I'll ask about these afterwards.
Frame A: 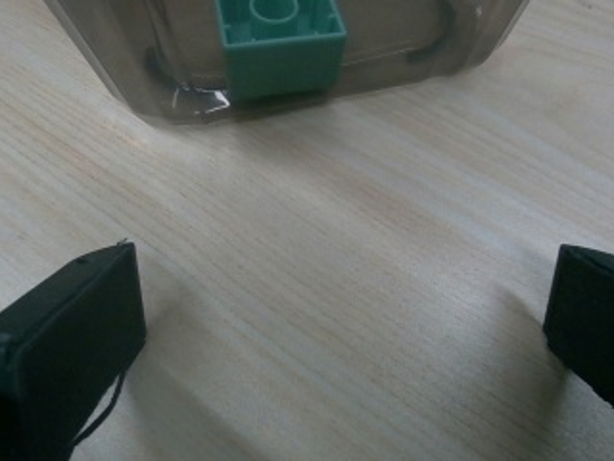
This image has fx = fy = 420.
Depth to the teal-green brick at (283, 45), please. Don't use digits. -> Ten centimetres.
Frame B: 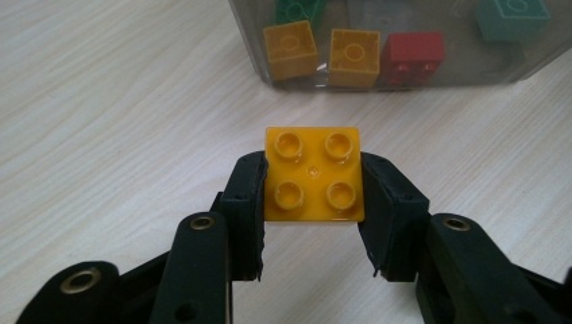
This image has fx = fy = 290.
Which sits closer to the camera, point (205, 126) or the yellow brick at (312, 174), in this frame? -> The yellow brick at (312, 174).
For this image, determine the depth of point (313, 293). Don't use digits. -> Sixteen centimetres.
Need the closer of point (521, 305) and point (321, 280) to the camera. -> Point (521, 305).
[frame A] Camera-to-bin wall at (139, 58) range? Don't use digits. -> Twelve centimetres.
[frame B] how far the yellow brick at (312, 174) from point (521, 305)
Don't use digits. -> Six centimetres.
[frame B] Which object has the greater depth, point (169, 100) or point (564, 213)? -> Point (169, 100).
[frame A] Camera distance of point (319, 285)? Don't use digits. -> Ten centimetres.
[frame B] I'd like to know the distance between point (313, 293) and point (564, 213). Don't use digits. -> Fifteen centimetres.
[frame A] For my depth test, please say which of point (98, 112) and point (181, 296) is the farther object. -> Point (98, 112).
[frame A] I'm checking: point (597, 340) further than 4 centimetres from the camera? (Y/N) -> Y.
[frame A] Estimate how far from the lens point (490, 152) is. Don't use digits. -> Twelve centimetres.
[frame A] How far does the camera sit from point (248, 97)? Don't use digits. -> Twelve centimetres.
